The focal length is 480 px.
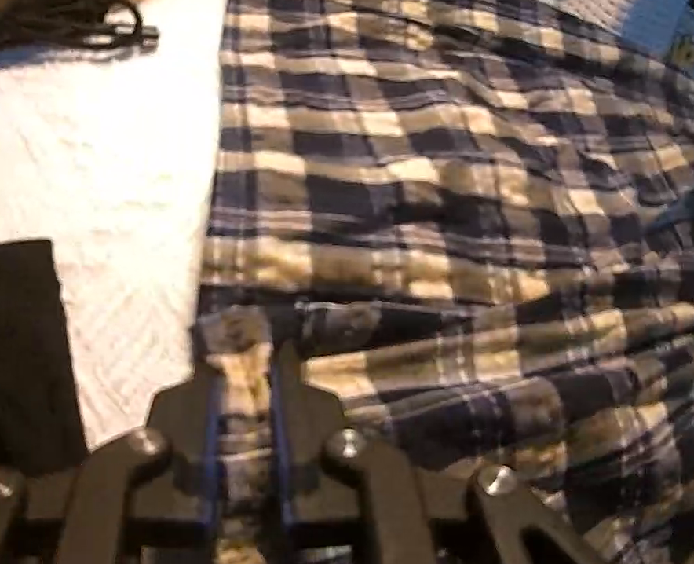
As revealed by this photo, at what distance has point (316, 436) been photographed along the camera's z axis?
0.285ft

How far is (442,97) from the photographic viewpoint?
213 mm

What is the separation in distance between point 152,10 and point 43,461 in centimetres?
23.2

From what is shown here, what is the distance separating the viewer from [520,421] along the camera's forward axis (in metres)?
0.125

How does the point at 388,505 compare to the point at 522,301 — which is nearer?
the point at 388,505

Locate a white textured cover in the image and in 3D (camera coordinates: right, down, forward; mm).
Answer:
(9, 148), at (-123, -48, 141)

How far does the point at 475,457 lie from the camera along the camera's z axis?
0.403ft

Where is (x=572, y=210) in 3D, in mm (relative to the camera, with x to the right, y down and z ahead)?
(100, -28, 195)

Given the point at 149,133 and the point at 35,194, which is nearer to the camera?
the point at 35,194

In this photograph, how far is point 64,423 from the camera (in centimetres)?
9.4

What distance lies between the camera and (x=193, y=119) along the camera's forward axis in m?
0.176

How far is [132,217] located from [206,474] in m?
0.100

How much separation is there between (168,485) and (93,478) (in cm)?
1.2

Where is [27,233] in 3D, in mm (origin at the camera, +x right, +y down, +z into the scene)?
(-100, -14, 128)

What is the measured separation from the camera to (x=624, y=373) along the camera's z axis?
0.144 meters

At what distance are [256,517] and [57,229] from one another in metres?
0.105

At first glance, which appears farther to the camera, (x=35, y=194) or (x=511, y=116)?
(x=511, y=116)

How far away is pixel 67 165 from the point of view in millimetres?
146
